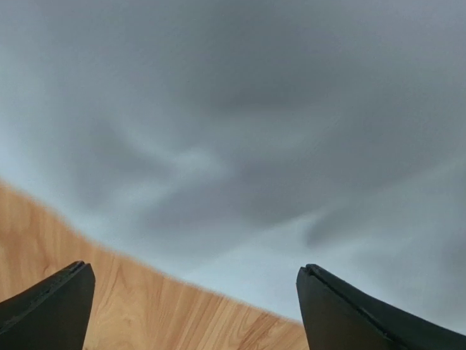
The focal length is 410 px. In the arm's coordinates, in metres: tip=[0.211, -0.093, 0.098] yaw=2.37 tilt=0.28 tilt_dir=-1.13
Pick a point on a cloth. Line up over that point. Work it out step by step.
Cloth: pixel (257, 135)
Spot straight below the gripper: (236, 142)
Gap right in the image ≈ 0.010 m
Gap up in the image ≈ 0.006 m
Image right, in the arm's axes = (cos(yaw), sin(yaw)) = (cos(2.37), sin(2.37)) = (-0.717, 0.697)
Image up, in the arm's axes = (-sin(yaw), cos(yaw)) = (-0.697, -0.717)
Move = gap right · image right + gap up · image up = 0.010 · (-0.717, 0.697) + 0.006 · (-0.697, -0.717) = (-0.011, 0.003) m
New position = tip + move = (0.211, -0.093) + (-0.011, 0.003) = (0.200, -0.090) m
Length of the move = √((-0.011)² + 0.003²) = 0.011 m
Lined up to begin with (within 0.02 m)? 0.011 < 0.02, so yes
